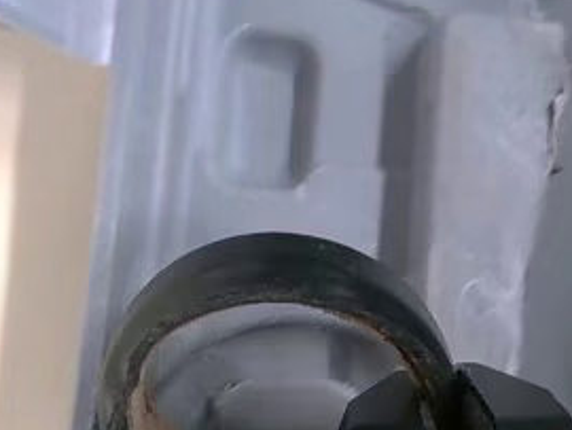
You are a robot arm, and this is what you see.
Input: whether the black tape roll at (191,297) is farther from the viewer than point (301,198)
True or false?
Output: False.
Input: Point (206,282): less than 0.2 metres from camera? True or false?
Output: True.
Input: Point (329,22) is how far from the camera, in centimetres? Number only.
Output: 12.7
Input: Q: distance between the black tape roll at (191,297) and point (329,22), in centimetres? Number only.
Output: 5.9
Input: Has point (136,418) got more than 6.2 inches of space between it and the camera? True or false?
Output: False.
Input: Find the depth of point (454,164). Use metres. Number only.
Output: 0.112
